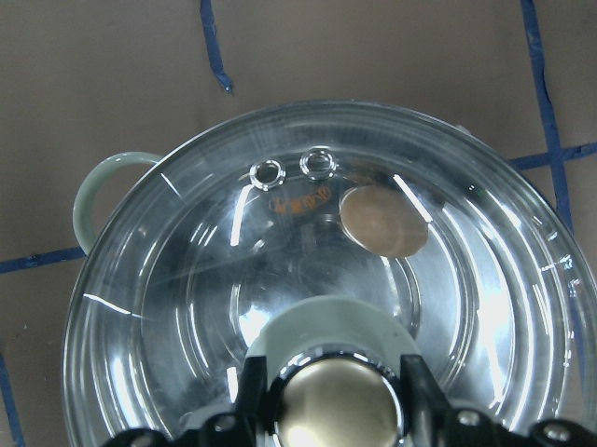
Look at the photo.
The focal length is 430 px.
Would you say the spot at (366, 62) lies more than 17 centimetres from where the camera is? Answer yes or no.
Yes
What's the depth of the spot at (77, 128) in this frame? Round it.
Around 35 centimetres
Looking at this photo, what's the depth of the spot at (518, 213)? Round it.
Around 20 centimetres
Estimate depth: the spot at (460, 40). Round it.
Around 33 centimetres
